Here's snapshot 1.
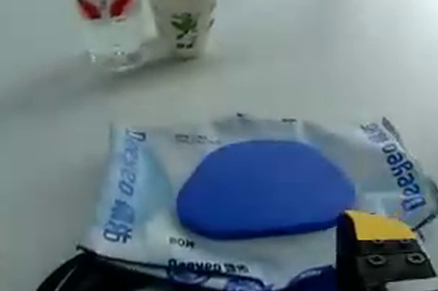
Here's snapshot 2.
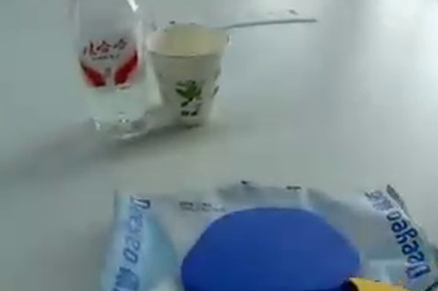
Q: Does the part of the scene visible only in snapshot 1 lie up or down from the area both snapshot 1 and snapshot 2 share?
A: Down
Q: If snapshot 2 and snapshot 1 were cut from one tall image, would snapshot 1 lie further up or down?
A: Down
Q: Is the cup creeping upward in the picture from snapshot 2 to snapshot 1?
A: Yes
